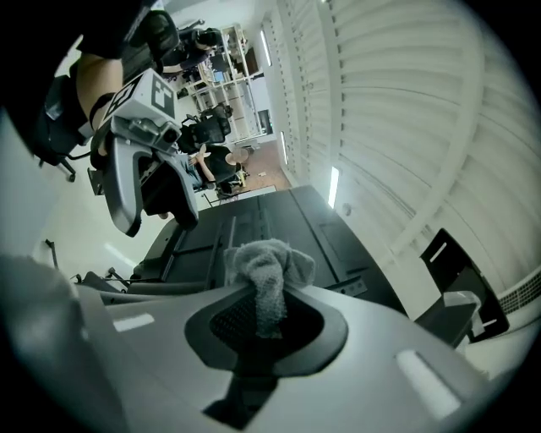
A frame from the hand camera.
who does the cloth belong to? Can't tell from the photo.
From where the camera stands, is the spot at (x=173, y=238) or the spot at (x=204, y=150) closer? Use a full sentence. Of the spot at (x=173, y=238) and the spot at (x=204, y=150), the lower depth value goes to the spot at (x=173, y=238).
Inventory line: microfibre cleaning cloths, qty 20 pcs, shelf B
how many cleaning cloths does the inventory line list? It lists 20 pcs.
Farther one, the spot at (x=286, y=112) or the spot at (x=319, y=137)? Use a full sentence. When the spot at (x=286, y=112) and the spot at (x=319, y=137) are compared by camera distance, the farther is the spot at (x=286, y=112).
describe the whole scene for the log It's an indoor space with a pale ribbed ceiling or wall and bright strip lights, seen through a wide fisheye lens and rotated sideways. A crumpled grey cloth is near the bottom centre, by a dark opening in a pale smooth part, with a dark panelled surface behind it. People and shelving are in the background.
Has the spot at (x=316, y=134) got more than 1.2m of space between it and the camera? yep
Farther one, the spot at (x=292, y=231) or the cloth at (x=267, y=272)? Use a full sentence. Of the spot at (x=292, y=231) and the cloth at (x=267, y=272), the one sitting further away is the spot at (x=292, y=231).
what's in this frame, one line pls A fisheye view, turned on its side, of a workshop-like room with people in the background, a gripper with a black-and-white tag at left, and a grey cloth in front of a dark panelled surface.
